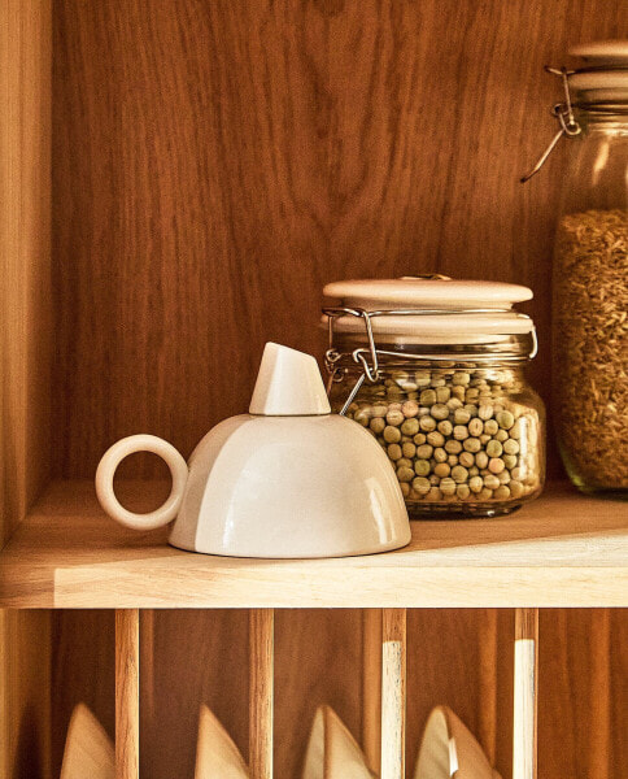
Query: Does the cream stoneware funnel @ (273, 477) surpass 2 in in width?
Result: yes
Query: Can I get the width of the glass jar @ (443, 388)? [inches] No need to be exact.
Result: 4 in
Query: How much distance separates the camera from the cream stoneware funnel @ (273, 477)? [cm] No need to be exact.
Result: 78 cm
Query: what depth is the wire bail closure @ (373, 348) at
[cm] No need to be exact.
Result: 86 cm
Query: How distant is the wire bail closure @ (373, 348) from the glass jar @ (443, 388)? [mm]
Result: 42 mm
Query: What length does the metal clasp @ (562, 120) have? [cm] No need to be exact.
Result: 7 cm
